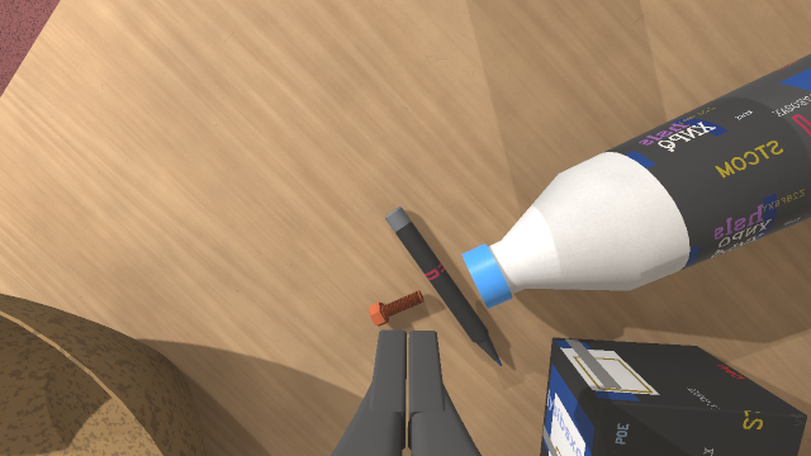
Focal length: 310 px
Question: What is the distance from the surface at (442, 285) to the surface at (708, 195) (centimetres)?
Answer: 12.0

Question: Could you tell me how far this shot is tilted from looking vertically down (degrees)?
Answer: 10

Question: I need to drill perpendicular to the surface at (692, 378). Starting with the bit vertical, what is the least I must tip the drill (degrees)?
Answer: 90

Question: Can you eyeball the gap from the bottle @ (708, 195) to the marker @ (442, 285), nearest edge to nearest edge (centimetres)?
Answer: 1.5

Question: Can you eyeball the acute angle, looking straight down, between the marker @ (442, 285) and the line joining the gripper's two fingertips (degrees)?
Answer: 54

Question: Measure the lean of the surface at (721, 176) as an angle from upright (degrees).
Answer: 72

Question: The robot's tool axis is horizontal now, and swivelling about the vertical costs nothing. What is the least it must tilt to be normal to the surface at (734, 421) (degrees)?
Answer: 90

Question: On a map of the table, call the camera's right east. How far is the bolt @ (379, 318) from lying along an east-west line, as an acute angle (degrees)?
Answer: 26

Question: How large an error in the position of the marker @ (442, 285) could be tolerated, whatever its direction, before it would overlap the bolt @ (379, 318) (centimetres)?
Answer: 0.9

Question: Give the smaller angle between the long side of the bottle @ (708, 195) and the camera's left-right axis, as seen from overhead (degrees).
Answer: 27

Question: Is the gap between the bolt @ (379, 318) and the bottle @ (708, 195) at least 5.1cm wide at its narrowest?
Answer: Nope.

